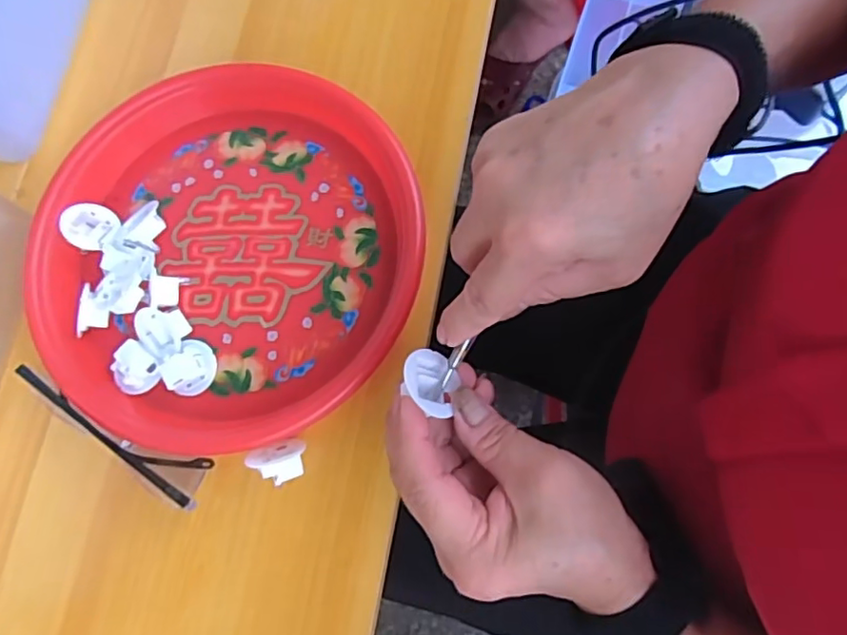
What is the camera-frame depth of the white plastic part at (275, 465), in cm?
32.9
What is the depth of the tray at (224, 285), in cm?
36.3
